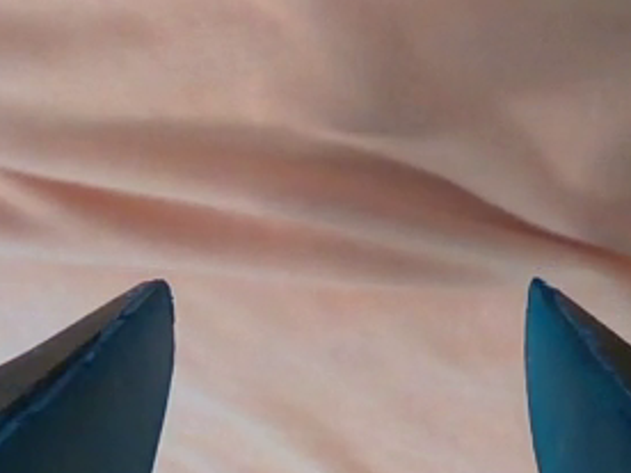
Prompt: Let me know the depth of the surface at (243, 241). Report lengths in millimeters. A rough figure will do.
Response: Roughly 196mm

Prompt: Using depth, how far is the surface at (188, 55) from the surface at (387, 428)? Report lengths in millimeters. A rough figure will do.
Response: Roughly 104mm

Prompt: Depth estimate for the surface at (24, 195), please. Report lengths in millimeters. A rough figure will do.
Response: Roughly 211mm

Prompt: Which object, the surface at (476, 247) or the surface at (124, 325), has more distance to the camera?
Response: The surface at (476, 247)

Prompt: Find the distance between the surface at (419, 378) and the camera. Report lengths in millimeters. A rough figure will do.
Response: Roughly 205mm

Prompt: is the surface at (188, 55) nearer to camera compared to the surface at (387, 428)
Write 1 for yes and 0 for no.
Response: 1

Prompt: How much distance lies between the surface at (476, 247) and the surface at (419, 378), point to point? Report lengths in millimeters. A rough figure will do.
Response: Roughly 43mm

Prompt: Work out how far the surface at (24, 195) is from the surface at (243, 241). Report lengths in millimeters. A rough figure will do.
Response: Roughly 54mm

